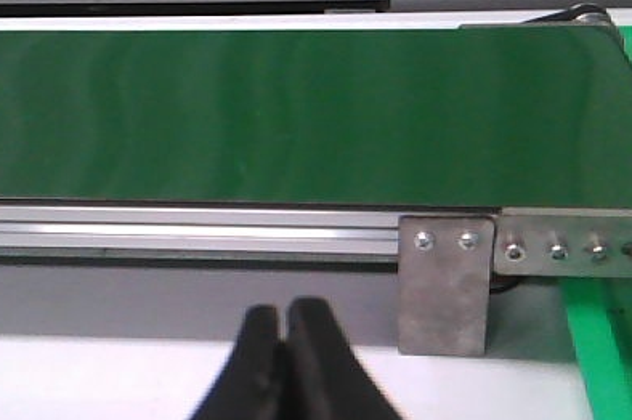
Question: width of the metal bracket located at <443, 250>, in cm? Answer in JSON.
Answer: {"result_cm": 3.2}

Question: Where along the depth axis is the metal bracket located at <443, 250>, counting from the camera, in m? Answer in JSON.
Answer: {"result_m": 0.286}

